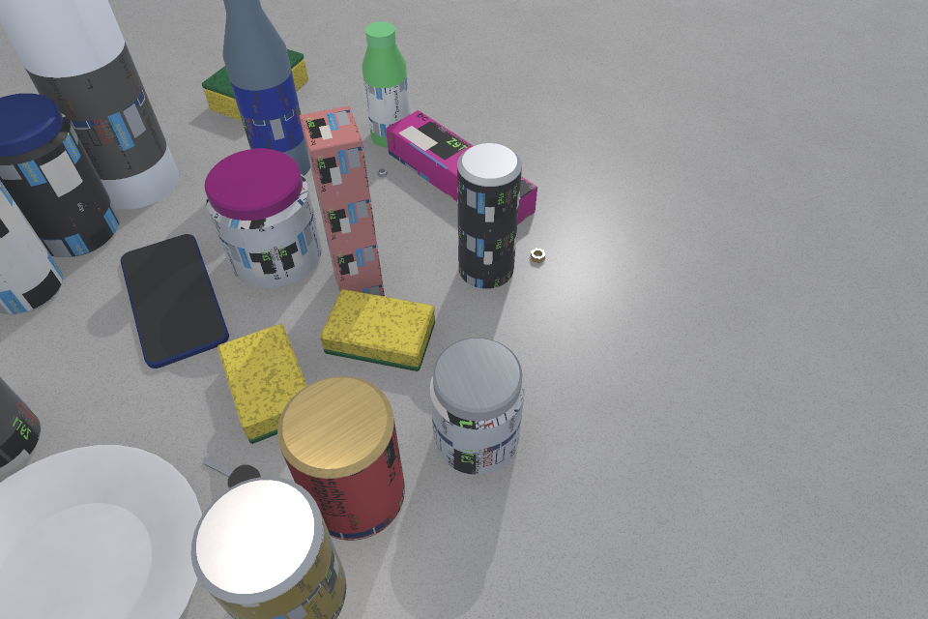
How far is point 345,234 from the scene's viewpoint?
57.4 centimetres

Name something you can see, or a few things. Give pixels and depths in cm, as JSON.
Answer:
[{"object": "key", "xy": [235, 474], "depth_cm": 53.1}, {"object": "sponge", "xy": [379, 330], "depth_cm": 59.1}]

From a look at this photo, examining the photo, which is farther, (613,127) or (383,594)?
(613,127)

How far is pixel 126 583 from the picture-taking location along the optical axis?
1.571 feet

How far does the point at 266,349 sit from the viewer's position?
0.573 metres

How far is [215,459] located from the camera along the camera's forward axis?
21.35 inches

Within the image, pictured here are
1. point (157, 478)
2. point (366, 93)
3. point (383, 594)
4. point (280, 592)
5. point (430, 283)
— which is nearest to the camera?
point (280, 592)

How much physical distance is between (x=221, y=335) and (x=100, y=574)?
210 mm

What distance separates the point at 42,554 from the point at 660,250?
0.580 m

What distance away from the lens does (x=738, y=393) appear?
1.901ft

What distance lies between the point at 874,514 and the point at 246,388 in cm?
48.7

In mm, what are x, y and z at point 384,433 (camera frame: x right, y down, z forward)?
(-50, 78, 433)

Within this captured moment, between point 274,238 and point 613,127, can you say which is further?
point 613,127

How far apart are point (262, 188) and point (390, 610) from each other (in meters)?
0.353

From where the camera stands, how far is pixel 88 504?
1.691 feet

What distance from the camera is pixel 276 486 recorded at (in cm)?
41.1

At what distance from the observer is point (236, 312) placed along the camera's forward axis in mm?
636

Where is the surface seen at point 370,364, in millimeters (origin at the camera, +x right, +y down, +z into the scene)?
(-81, 47, 599)
